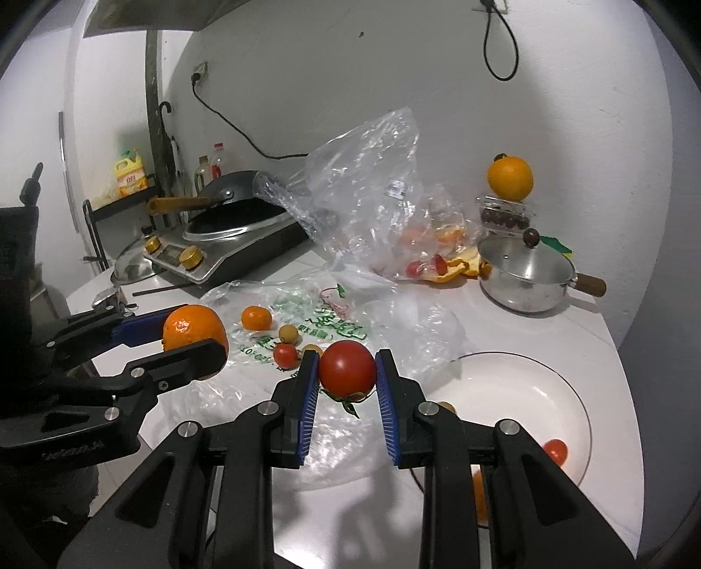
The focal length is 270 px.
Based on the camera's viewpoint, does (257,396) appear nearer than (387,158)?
Yes

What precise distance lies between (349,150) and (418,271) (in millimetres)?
214

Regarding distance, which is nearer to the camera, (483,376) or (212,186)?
(483,376)

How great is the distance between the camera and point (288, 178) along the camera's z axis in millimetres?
594

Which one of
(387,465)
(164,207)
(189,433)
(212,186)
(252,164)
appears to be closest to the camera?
(189,433)

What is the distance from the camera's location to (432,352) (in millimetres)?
236

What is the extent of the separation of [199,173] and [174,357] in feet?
3.157

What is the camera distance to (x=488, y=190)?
0.548 metres

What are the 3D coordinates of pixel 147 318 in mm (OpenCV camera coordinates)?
(-123, 20, 134)

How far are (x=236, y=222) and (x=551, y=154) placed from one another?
715mm

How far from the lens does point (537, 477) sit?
44 millimetres

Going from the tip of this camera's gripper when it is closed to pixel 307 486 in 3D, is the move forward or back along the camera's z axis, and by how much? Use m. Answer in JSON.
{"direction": "forward", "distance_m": 0.045}

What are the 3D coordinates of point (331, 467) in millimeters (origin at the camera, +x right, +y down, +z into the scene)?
(-12, 149, 186)

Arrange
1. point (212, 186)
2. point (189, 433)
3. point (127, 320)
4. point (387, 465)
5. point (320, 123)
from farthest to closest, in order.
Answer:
point (320, 123) > point (212, 186) > point (387, 465) > point (127, 320) > point (189, 433)

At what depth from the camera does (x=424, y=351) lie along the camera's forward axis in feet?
0.796

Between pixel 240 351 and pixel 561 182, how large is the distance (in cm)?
72.8

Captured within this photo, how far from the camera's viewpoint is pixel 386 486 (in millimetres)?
169

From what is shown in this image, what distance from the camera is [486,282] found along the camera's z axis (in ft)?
1.212

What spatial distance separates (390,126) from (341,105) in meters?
0.340

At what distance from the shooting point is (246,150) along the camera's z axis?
2.598 feet

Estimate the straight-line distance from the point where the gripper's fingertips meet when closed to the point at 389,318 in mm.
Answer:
144

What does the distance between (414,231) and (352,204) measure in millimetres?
105

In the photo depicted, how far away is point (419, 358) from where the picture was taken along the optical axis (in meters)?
0.241

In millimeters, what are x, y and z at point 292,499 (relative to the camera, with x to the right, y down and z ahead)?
(-43, 170, 162)

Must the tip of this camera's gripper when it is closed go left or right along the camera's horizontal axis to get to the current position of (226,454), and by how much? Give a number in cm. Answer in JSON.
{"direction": "left", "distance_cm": 3.2}

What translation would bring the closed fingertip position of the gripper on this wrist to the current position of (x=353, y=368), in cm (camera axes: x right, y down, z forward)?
(0.2, -0.3, -2.2)

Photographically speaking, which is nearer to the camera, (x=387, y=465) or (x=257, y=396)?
(x=387, y=465)
